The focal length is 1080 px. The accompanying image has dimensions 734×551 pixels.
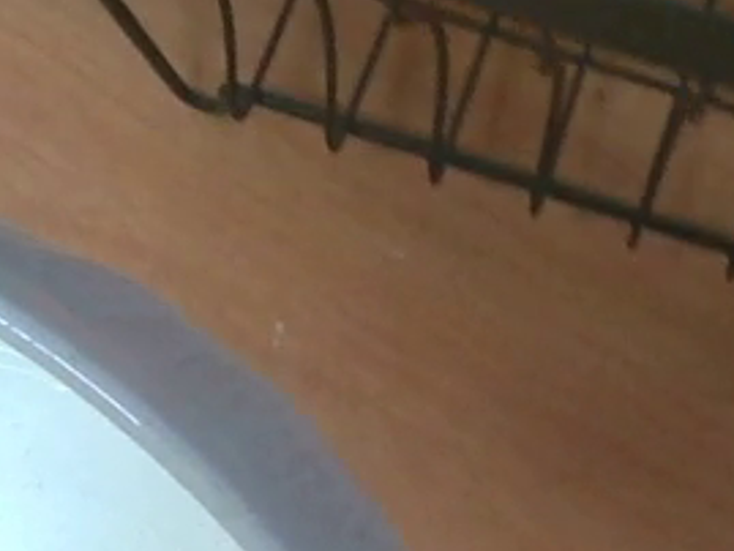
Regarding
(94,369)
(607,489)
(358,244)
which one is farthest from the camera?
(358,244)

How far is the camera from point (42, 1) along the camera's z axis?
327 millimetres

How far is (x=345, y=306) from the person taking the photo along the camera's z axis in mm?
292

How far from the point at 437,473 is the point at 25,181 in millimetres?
140

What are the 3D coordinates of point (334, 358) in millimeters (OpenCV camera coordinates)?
(-8, 23, 288)

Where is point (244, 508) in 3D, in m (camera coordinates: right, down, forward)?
(-0.008, 0.015, 0.068)

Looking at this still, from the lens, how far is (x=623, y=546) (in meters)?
0.267

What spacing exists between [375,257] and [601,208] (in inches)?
2.47

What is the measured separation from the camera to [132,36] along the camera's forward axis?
31.6 cm

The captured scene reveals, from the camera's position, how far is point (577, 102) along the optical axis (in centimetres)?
30.0

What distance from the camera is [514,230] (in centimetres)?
29.4

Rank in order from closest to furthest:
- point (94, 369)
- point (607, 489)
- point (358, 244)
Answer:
point (94, 369)
point (607, 489)
point (358, 244)

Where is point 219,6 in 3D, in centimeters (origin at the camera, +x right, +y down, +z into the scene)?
(-4.1, -7.6, 32.2)

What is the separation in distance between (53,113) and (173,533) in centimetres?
22.4

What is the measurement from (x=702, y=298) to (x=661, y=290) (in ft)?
0.037

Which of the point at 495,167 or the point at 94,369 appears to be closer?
the point at 94,369

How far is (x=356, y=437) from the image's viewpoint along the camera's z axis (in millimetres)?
282

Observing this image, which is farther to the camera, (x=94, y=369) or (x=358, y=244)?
(x=358, y=244)

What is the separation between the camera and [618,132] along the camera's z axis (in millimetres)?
297

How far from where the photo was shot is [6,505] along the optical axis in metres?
0.123

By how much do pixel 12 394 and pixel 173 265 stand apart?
0.604ft
